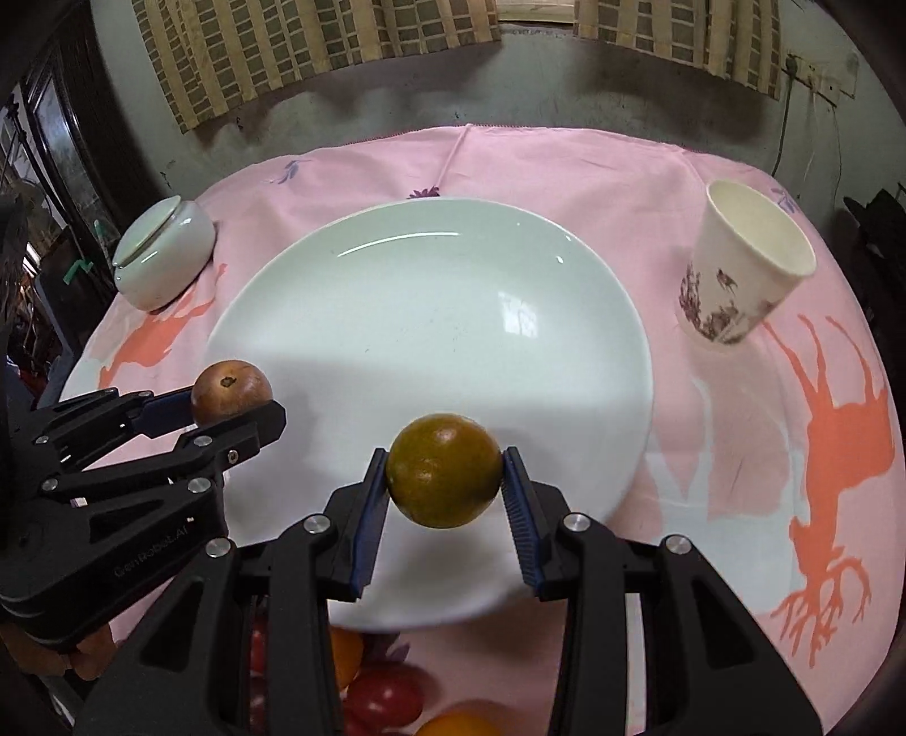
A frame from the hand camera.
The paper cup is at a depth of 14.1cm.
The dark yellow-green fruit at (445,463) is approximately 3.6cm in width.
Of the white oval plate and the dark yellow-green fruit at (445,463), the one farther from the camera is the white oval plate.
